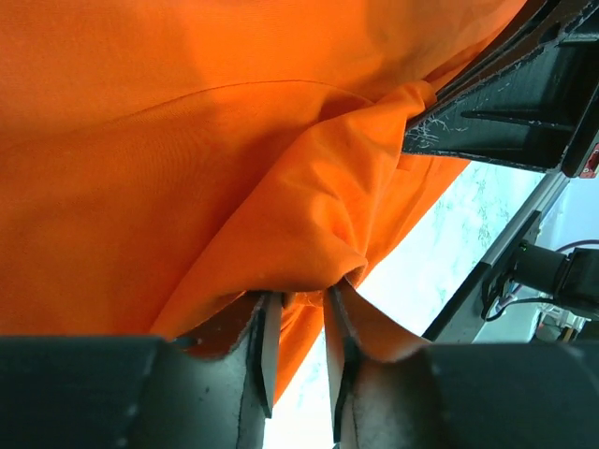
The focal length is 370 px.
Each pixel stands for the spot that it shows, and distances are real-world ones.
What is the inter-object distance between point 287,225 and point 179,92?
0.188ft

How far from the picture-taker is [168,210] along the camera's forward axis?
13.3cm

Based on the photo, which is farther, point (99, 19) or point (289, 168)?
point (289, 168)

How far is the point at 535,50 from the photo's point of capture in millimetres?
152

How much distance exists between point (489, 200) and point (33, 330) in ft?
1.426

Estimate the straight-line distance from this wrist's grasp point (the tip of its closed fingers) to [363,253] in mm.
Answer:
36

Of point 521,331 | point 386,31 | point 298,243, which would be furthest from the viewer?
point 521,331

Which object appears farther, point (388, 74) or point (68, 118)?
point (388, 74)

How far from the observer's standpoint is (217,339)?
2.93 inches

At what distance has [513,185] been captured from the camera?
1.541 ft

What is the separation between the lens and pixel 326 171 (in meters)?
0.149

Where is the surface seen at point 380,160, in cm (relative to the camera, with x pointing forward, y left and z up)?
(16.3, -3.4, 2.9)

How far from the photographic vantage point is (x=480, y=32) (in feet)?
0.854

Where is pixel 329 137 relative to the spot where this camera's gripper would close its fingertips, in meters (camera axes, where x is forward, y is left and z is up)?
(0.008, -0.012, 0.057)

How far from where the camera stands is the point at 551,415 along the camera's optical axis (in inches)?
1.16

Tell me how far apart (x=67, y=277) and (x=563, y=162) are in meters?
0.216

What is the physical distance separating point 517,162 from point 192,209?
161 mm

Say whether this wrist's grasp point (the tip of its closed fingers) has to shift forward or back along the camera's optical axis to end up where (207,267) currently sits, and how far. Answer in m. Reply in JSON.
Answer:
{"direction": "back", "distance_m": 0.018}

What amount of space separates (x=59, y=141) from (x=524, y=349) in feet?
0.382

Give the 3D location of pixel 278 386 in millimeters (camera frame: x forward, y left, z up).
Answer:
(184, 13, -81)

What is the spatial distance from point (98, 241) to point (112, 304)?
0.023m

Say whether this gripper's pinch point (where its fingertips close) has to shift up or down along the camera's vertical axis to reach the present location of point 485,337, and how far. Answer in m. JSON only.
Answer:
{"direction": "down", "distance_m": 0.164}

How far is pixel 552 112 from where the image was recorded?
0.570ft

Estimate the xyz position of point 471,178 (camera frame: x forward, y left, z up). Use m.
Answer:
(0.360, -0.164, 0.047)

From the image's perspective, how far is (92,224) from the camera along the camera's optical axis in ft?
0.369

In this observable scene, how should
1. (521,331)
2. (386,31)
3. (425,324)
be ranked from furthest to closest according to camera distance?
(521,331), (425,324), (386,31)

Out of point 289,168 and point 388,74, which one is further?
point 388,74
